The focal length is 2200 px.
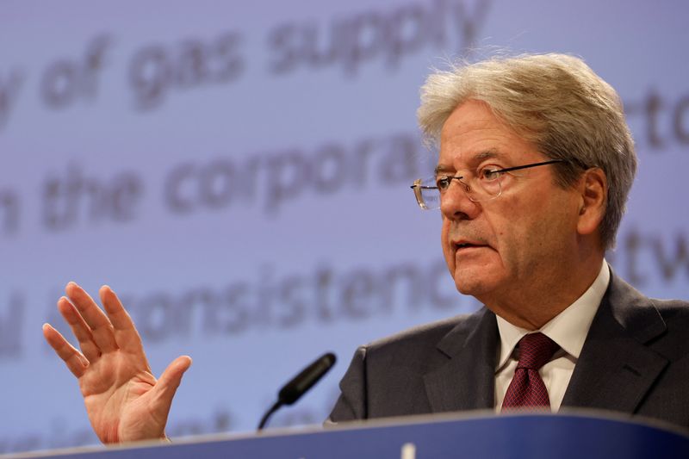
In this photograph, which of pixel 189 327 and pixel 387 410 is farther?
pixel 189 327

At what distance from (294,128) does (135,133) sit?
0.80m

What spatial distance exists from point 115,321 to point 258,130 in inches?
132

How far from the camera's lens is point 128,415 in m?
4.55

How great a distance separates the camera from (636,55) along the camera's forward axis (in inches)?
277

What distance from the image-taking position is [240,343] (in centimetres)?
756

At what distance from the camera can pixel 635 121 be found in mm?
6902

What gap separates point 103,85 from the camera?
861 cm

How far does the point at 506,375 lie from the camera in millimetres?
5023

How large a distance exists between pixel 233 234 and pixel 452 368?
9.40ft

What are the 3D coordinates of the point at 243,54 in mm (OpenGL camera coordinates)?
(-377, 651, -8195)

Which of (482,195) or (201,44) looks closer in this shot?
(482,195)

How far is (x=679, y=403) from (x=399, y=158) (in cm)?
301

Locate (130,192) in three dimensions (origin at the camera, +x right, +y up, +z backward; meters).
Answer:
(-0.80, 0.14, -8.27)

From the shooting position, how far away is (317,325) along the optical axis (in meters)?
7.32

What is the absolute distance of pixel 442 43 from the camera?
748cm

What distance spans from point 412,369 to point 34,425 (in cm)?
296

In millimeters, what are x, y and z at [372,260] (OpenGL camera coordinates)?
(94, -104, -7395)

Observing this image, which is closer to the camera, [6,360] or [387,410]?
[387,410]

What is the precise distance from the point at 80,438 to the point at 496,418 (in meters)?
4.75

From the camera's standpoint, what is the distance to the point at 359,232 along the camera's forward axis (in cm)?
751
